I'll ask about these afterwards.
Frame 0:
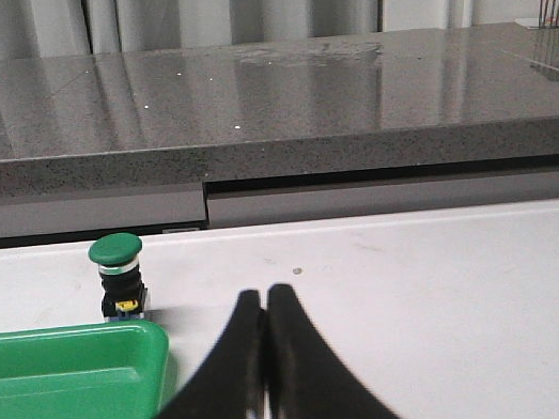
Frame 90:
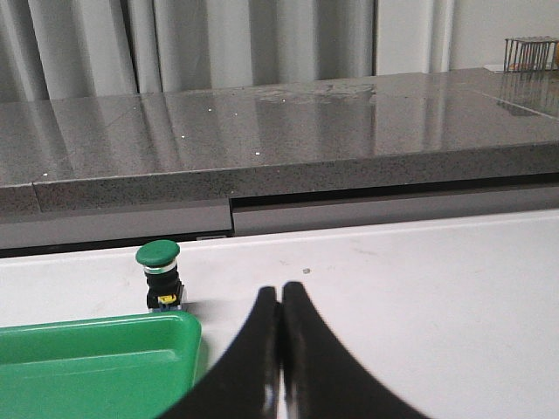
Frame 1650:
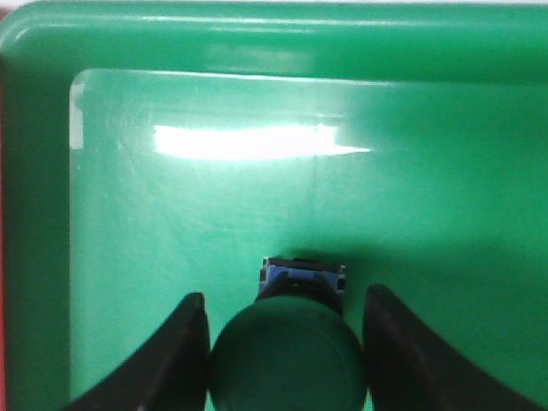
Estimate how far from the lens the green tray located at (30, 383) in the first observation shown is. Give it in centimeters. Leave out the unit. 37.4
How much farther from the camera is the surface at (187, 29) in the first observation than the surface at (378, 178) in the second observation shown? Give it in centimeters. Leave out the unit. 59.8
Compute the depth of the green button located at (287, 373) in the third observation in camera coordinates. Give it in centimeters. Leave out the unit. 10.7
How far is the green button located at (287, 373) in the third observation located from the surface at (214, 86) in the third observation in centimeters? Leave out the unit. 12.0
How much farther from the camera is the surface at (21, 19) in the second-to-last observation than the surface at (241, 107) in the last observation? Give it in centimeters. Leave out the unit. 84.5
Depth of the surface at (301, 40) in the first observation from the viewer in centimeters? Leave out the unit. 111.6
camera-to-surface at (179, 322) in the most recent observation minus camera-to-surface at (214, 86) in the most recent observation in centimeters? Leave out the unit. -9.2
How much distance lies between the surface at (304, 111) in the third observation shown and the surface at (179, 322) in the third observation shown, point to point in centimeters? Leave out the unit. 10.8
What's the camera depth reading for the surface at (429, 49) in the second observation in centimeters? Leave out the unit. 110.8
